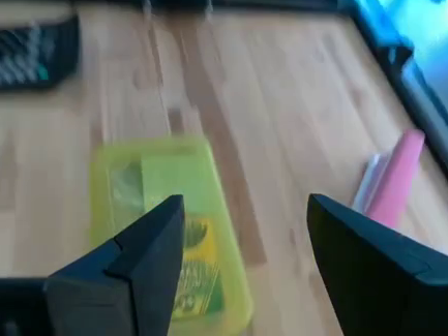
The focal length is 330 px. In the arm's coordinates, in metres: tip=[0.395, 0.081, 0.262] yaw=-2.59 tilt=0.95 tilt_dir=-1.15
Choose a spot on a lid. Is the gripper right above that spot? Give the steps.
Lid: at (213, 212)
Where the gripper would land: (180, 314)
Error right in the picture ≈ 0.032 m
Error up in the picture ≈ 0.113 m
Picture right, in the arm's axes = (cos(yaw), sin(yaw)) = (cos(-2.59), sin(-2.59)) = (-0.852, -0.524)
Picture up, in the arm's axes = (-sin(yaw), cos(yaw)) = (0.524, -0.852)
Move = error right × picture right + error up × picture up = 0.032 × (-0.852, -0.524) + 0.113 × (0.524, -0.852) = (0.032, -0.113) m
New position = tip + move = (0.395, 0.081) + (0.032, -0.113) = (0.427, -0.032) m
Distance to move = √(0.032² + (-0.113)²) = 0.117 m
Lined up (within 0.02 m)? 0.117 ≥ 0.02, so no
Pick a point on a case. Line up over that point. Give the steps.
Case: at (169, 183)
Where the gripper would land: (180, 314)
Error right in the picture ≈ -0.023 m
Error up in the picture ≈ 0.141 m
Picture right, in the arm's axes = (cos(yaw), sin(yaw)) = (cos(-2.59), sin(-2.59)) = (-0.852, -0.524)
Picture up, in the arm's axes = (-sin(yaw), cos(yaw)) = (0.524, -0.852)
Move = error right × picture right + error up × picture up = -0.023 × (-0.852, -0.524) + 0.141 × (0.524, -0.852) = (0.093, -0.108) m
New position = tip + move = (0.395, 0.081) + (0.093, -0.108) = (0.488, -0.027) m
Distance to move = √(0.093² + (-0.108)²) = 0.143 m
Already lined up (within 0.02 m)? 0.143 ≥ 0.02, so no
